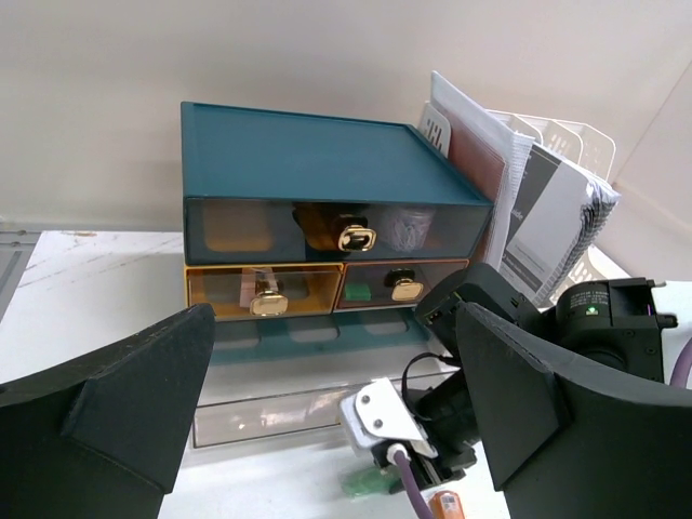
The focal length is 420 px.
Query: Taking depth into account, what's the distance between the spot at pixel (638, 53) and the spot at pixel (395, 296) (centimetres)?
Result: About 65.5 cm, straight-line.
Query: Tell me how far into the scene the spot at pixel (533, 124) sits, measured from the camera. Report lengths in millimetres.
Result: Maybe 679 mm.
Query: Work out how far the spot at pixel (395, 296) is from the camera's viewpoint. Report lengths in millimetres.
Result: 499 mm, roughly.
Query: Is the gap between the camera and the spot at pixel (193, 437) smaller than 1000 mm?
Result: yes
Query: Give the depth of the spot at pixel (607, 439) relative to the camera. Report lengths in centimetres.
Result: I'd estimate 6.1 cm.
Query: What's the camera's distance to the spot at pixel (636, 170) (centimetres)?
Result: Depth: 88.3 cm.
